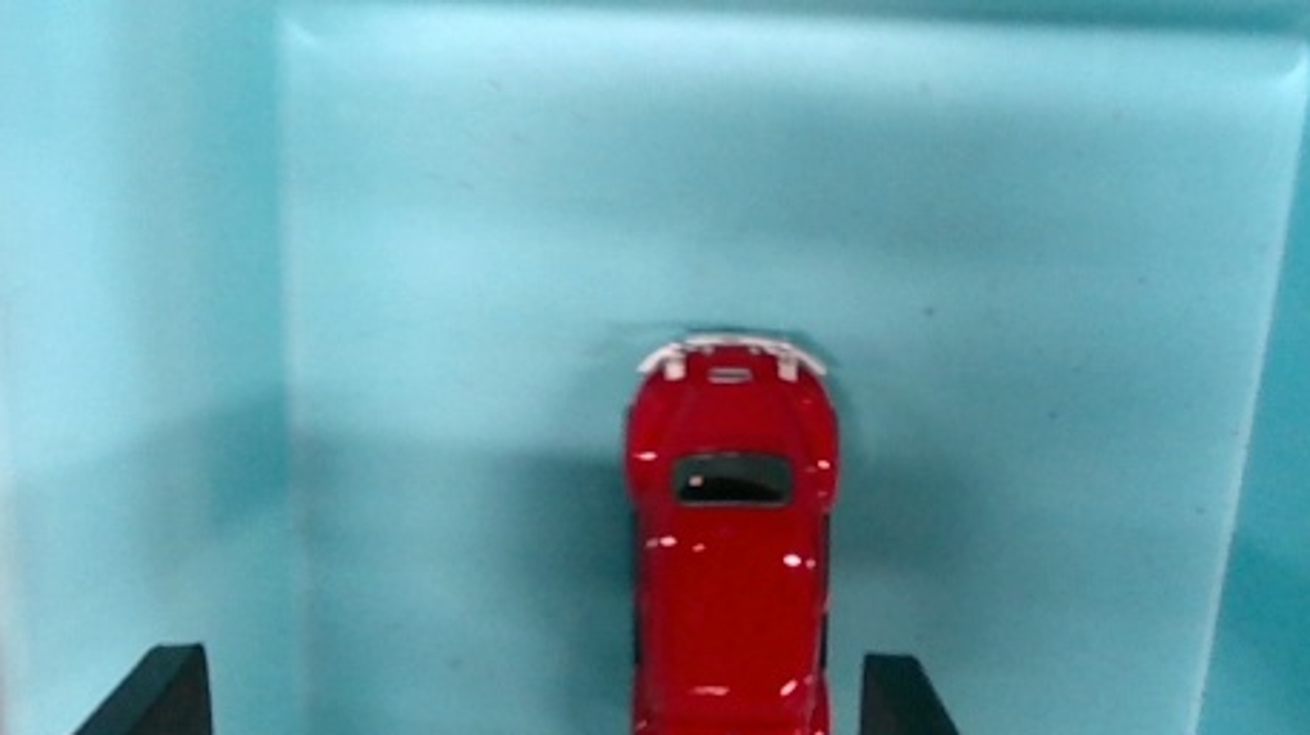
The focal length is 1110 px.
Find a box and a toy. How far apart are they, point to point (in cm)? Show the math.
Box: pixel (336, 181), depth ~ 24.8 cm
Toy: pixel (730, 430), depth ~ 22.5 cm
Difference across the image ~ 10.1 cm
Depth difference = 24.8 - 22.5 = 2.3 cm
Distance = sqrt(difference across the image**2 + depth difference**2) = sqrt(10.1**2 + 2.3**2) = 10.4 cm
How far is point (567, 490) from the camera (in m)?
0.26
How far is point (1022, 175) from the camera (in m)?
0.24
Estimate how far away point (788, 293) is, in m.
0.25
